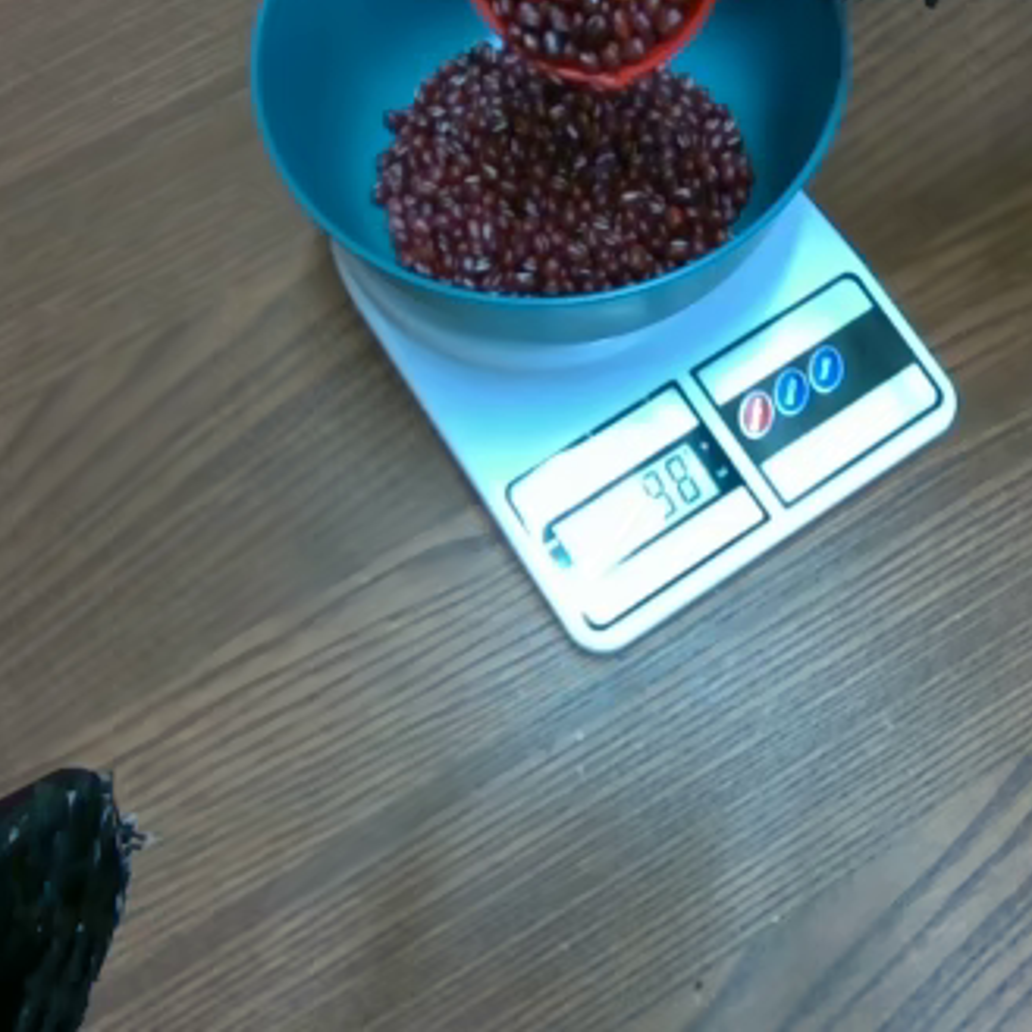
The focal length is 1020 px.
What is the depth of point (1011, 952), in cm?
30.2
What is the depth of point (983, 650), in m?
0.330
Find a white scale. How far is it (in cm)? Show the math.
Position in the image: (660, 446)
Edges: (462, 460), (826, 221)
Apparent size = sqrt((826 - 462)^2 + (460 - 221)^2) = 435 px
Real size ≈ 15.0 cm
Depth = focal length * real size / apparent size = 1020 * 15.0 / 435 = 35.2 cm
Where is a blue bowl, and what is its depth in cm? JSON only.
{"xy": [368, 17], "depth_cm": 31.9}
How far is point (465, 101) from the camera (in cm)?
34.1
